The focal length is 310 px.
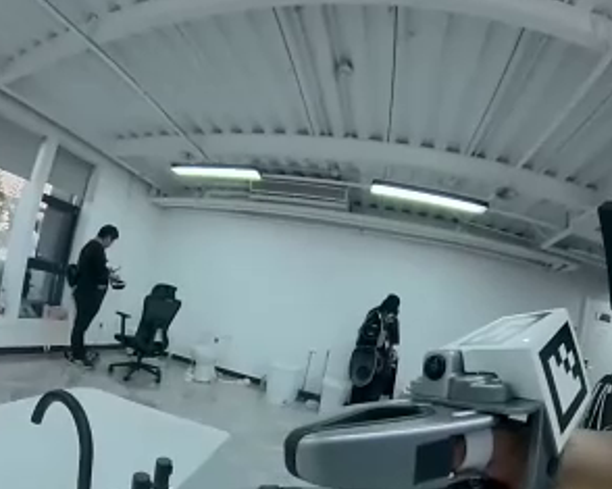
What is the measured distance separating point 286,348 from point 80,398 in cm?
334.5

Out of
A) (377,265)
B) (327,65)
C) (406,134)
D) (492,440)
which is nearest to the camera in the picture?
(492,440)

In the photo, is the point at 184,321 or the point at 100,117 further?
the point at 184,321

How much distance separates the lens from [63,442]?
0.70m

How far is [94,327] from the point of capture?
3785mm

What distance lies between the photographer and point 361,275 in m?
4.31

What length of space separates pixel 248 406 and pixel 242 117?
10.007 feet

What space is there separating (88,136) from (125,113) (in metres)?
0.76

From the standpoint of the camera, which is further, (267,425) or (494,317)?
(494,317)

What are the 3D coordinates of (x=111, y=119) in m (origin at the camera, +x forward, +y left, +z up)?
(3.316, 2.181, 1.571)

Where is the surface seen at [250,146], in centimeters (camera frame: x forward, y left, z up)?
(338.5, 56.7, 105.4)

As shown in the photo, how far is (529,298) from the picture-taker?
3897mm

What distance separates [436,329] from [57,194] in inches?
207.07

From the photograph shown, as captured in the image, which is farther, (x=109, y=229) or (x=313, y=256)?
(x=313, y=256)

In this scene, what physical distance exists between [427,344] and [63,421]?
4.07 m

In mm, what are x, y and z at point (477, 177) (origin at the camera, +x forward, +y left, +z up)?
(2887, -1595, 678)

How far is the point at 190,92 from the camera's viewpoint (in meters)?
2.84

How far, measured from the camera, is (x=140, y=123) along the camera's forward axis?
3.42m

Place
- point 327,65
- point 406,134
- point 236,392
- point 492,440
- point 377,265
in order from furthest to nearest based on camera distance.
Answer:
1. point 377,265
2. point 236,392
3. point 406,134
4. point 327,65
5. point 492,440

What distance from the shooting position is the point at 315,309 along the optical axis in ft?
14.01

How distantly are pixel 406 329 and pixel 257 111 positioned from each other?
3.15 m

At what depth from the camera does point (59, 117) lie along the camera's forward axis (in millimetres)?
3035

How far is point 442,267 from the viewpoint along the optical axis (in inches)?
164.77
